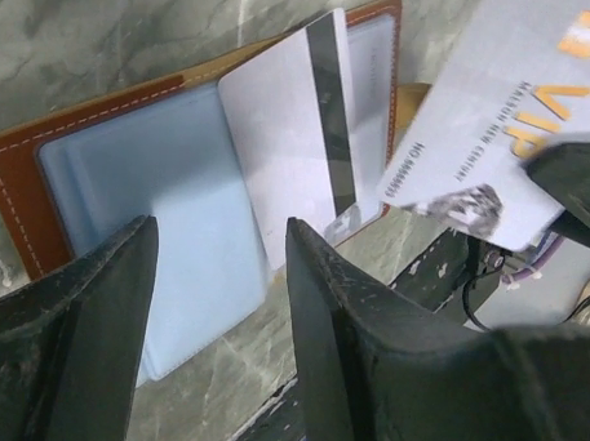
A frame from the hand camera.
From the viewpoint of this photo, the brown leather wallet is 12cm away.
Aligning the TCP with the brown leather wallet requires a shift to the left.
